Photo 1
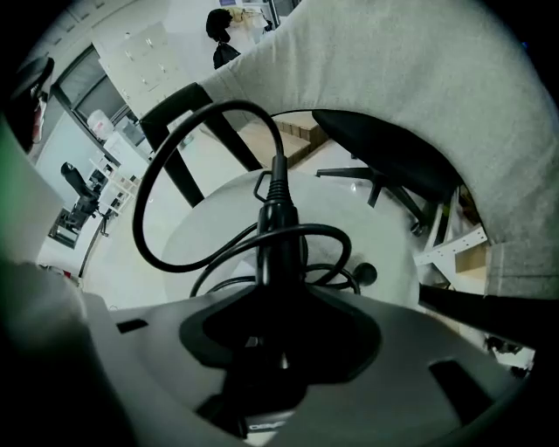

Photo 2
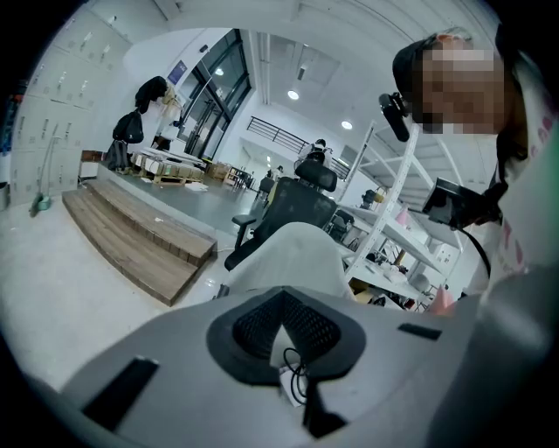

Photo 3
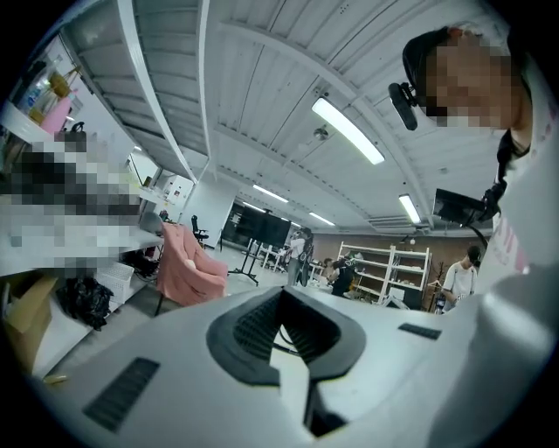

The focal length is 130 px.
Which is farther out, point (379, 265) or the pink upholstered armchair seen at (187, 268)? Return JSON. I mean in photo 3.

{"value": "point (379, 265)"}

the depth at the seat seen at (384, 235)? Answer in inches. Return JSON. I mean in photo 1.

{"value_in": 6.6}

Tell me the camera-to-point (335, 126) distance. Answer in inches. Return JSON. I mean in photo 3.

{"value_in": 50.2}

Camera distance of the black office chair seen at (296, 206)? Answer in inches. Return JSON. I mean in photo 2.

{"value_in": 39.7}

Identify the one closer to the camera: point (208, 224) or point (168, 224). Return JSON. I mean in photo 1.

{"value": "point (208, 224)"}

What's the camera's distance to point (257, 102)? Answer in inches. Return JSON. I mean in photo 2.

{"value_in": 195.8}

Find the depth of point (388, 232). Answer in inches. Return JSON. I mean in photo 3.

{"value_in": 143.3}

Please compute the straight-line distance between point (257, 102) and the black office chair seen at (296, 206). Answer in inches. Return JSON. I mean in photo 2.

{"value_in": 274.0}

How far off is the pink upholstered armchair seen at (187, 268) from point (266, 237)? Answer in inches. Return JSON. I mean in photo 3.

{"value_in": 90.5}

